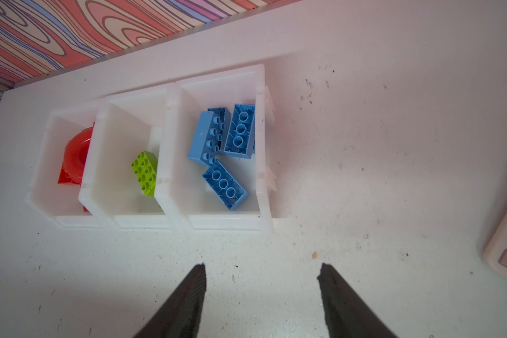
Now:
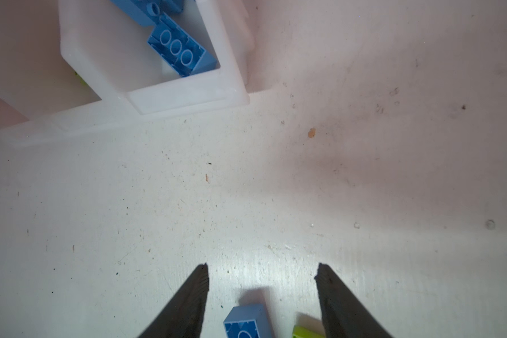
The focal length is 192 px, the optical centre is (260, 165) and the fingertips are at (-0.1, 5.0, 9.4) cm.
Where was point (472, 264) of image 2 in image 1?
out of view
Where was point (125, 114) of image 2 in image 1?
[180, 226]
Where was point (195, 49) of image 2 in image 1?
[237, 189]
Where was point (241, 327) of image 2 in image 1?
out of view
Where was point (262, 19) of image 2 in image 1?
[281, 170]
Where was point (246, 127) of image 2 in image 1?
[267, 242]
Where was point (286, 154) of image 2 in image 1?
[296, 268]
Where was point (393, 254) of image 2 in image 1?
out of view
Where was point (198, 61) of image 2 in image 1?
[239, 197]
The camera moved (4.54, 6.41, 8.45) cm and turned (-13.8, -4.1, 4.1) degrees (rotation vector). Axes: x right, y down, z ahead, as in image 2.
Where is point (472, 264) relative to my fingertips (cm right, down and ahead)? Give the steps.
In image 1: out of view, so can't triangulate
Depth ≈ 12.6 cm
Right of the camera ≈ 14.0 cm
Down from the camera ≈ 6.1 cm
Offset = (right, down, depth) − fingertips = (14.0, 6.1, 12.6) − (-0.1, 5.0, 9.4) = (14.1, 1.1, 3.2) cm
Would the fingertips close on that exact spot? no
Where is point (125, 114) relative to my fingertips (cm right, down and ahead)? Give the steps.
In image 1: (180, 226)
Lens distortion: small
Without the rotation = (180, 226) rotated by (13.8, 4.1, -4.1) degrees = (202, 182)
Shift in x = 202 − 125 = 77 px
Pixels from centre = 202 − 260 = -58 px
Depth = (focal length × move right − pixels from centre × move ahead) / shift = (192 × 4.54 − (-58) × 8.45) / 77 = (871.68 − (-490.1)) / 77 = 1361.78 / 77 = 17.7 cm
Right of the camera ≈ -12.4 cm
Down from the camera ≈ -4.5 cm
Offset = (right, down, depth) − fingertips = (-12.4, -4.5, 17.7) − (-0.1, 5.0, 9.4) = (-12.3, -9.5, 8.3) cm
Would the fingertips close on that exact spot? no
